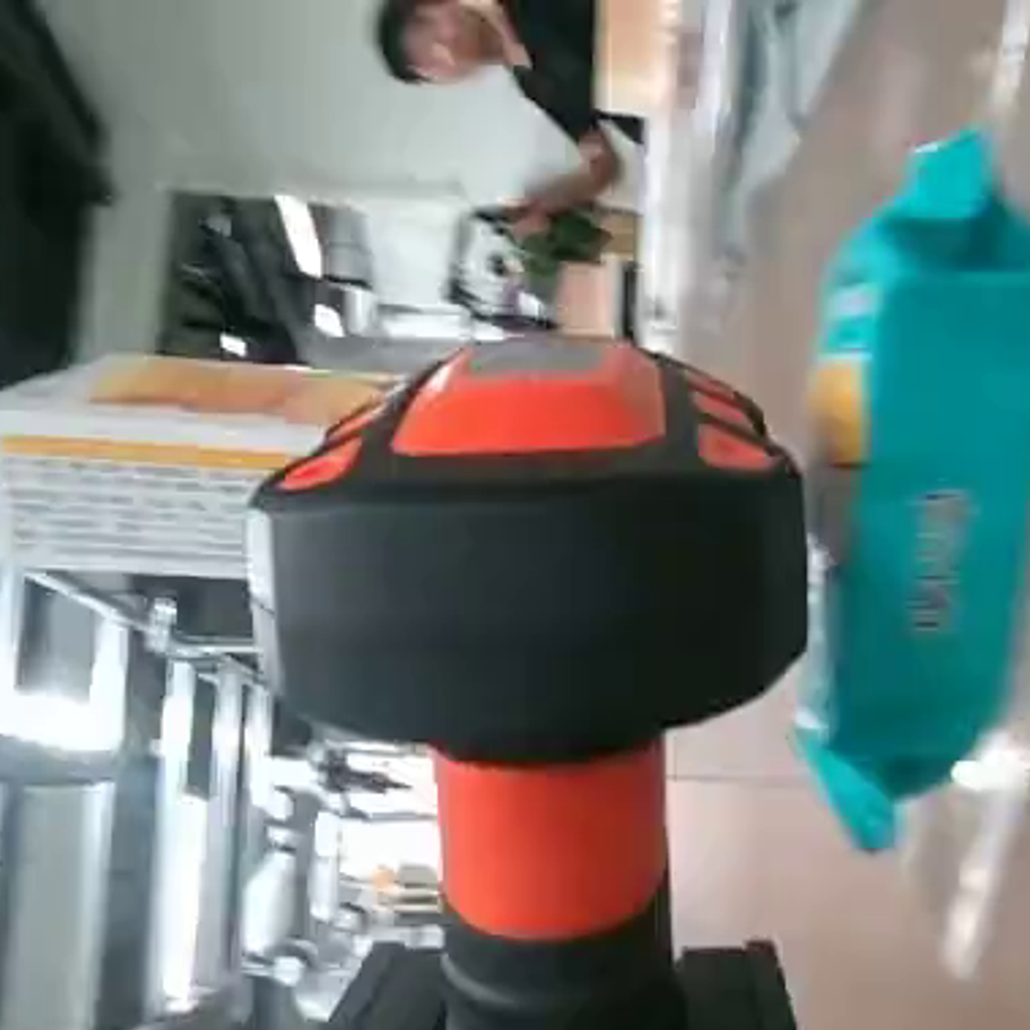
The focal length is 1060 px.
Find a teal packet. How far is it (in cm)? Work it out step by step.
Position in the image: (933, 381)
Edge pixels: (863, 846), (971, 134)
Apparent span = √((971 − 863)² + (846 − 134)²) = 720 px
Real span ≈ 12.0 cm
Distance from the camera = focal length × real span / apparent span = 1060 × 12.0 / 720 = 17.7 cm
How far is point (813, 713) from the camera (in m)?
0.198
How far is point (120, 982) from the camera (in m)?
4.788
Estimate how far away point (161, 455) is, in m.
0.232
